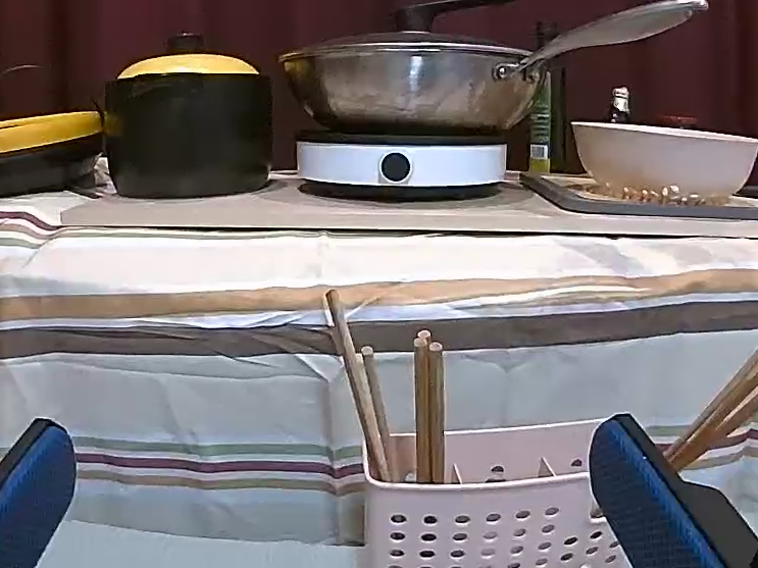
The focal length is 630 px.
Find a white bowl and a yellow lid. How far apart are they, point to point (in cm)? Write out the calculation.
White bowl: pixel (698, 162), depth: about 56.7 cm
Yellow lid: pixel (193, 61), depth: about 70.2 cm
Difference across the image: about 55.4 cm
Depth difference = 70.2 - 56.7 = 13.5 cm
Straight-line distance = sqrt(difference across the image^2 + depth difference^2) = sqrt(55.4^2 + 13.5^2) = 57.0 cm
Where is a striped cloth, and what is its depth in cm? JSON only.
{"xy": [188, 365], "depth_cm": 57.1}
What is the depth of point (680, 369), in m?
0.527
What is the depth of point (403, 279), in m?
0.553
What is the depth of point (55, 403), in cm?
59.4
